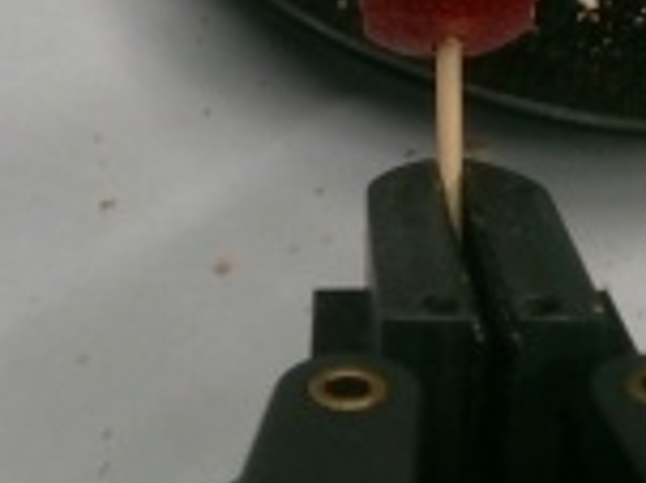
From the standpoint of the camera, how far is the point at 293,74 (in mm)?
189

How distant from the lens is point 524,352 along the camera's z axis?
3.02 inches

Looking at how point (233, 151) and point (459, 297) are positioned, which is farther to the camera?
point (233, 151)

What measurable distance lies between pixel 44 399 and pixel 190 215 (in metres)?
0.041

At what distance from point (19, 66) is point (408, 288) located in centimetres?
12.6

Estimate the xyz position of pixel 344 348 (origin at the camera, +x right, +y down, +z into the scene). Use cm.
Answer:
(0.2, 1.0, 8.7)

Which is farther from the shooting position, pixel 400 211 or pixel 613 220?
pixel 613 220

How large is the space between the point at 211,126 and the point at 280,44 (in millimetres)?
27

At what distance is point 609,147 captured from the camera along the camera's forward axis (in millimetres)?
188

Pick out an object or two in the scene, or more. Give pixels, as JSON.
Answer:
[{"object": "thin wooden skewer", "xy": [442, 104]}]

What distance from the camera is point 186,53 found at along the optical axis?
0.189 metres

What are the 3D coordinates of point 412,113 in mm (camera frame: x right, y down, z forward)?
(18, -26, 188)

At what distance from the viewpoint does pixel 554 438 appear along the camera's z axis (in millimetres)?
78

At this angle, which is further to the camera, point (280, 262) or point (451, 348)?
point (280, 262)

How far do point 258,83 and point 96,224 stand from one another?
0.150 feet

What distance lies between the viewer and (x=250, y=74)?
0.616 ft

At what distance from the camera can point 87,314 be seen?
0.507 ft

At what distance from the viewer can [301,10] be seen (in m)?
0.166
